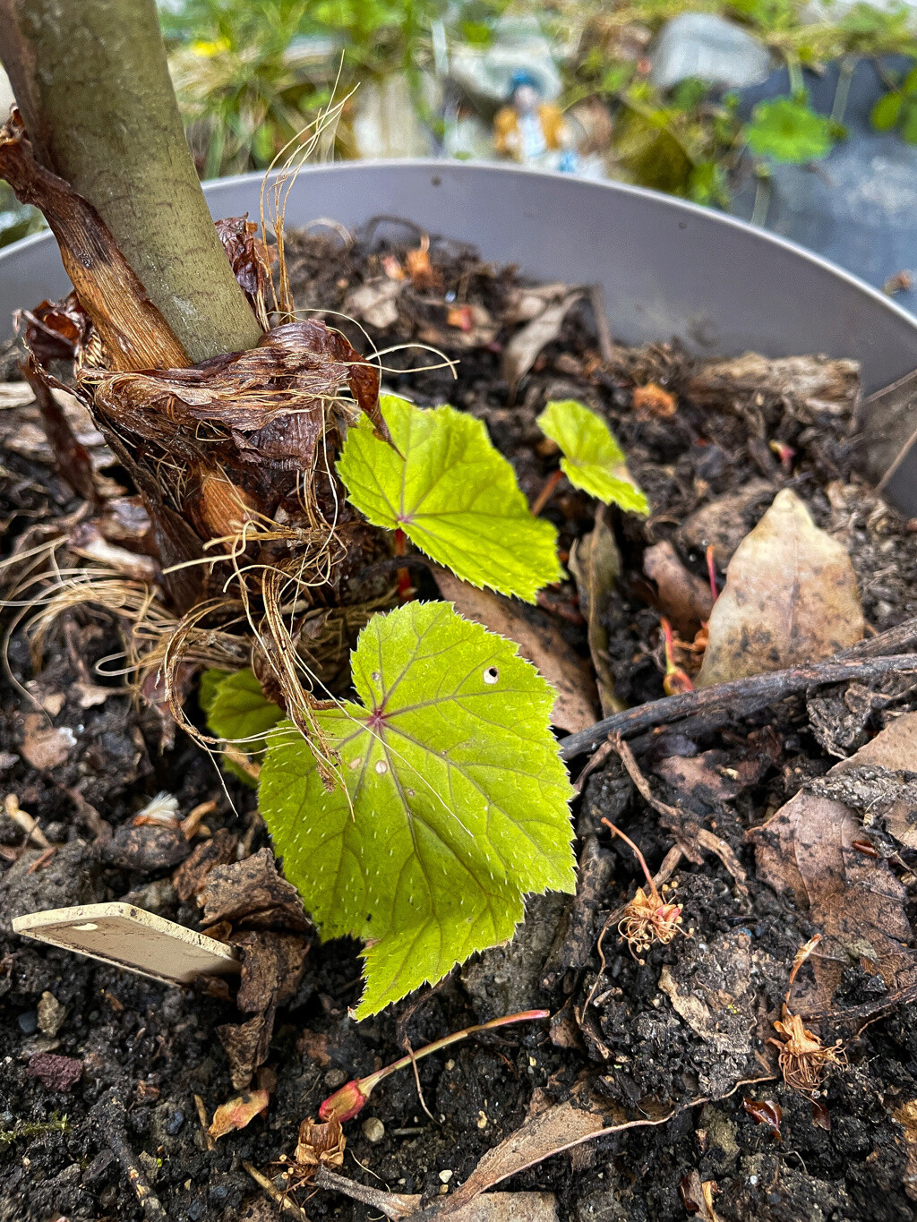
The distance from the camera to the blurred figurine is 48 cm.
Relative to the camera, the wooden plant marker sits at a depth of 18 cm.
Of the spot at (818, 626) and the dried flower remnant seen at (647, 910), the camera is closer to the dried flower remnant seen at (647, 910).
